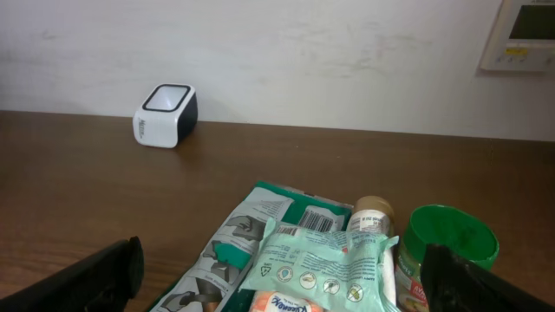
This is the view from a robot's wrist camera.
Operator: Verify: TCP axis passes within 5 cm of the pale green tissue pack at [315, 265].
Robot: nope
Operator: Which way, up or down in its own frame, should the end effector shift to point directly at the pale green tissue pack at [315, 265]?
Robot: down
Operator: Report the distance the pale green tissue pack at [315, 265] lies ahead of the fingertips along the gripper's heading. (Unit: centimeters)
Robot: 10.0 cm
